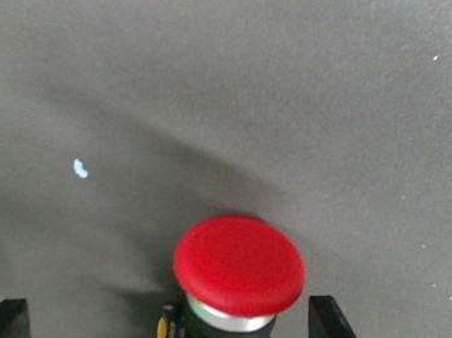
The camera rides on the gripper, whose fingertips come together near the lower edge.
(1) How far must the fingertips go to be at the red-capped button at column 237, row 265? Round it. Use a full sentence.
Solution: The Euclidean distance from the gripper fingertips to the red-capped button at column 237, row 265 is 4cm.
